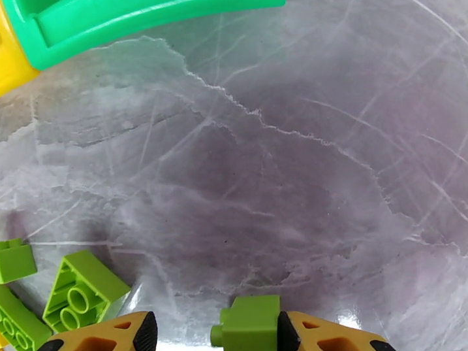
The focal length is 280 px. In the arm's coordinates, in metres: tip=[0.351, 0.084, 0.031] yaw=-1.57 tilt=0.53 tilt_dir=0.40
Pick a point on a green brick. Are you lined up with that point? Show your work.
Green brick: pixel (249, 340)
Going straight down, the gripper lands at: (220, 325)
Gap right in the picture ≈ 0.011 m
Gap up in the picture ≈ -0.003 m
Picture right, in the arm's axes = (cos(yaw), sin(yaw)) = (cos(-1.57), sin(-1.57)) = (0.001, -1.000)
Picture up, in the arm's axes = (-sin(yaw), cos(yaw)) = (1.000, 0.001)
Move = gap right × picture right + gap up × picture up = 0.011 × (0.001, -1.000) + (-0.003) × (1.000, 0.001) = (-0.003, -0.011) m
New position = tip + move = (0.351, 0.084) + (-0.003, -0.011) = (0.348, 0.073) m
Length of the move = √((-0.003)² + (-0.011)²) = 0.011 m
Lined up (within 0.02 m)? 0.011 < 0.02, so yes
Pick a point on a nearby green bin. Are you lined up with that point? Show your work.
Nearby green bin: pixel (142, 13)
Going straight down, the gripper lands at: (220, 325)
Gap right in the picture ≈ -0.027 m
Gap up in the picture ≈ 0.117 m
Picture right, in the arm's axes = (cos(yaw), sin(yaw)) = (cos(-1.57), sin(-1.57)) = (0.001, -1.000)
Picture up, in the arm's axes = (-sin(yaw), cos(yaw)) = (1.000, 0.001)
Move = gap right × picture right + gap up × picture up = -0.027 × (0.001, -1.000) + 0.117 × (1.000, 0.001) = (0.117, 0.027) m
New position = tip + move = (0.351, 0.084) + (0.117, 0.027) = (0.468, 0.111) m
Length of the move = √(0.117² + 0.027²) = 0.120 m
Lined up (within 0.02 m)? 0.120 ≥ 0.02, so no
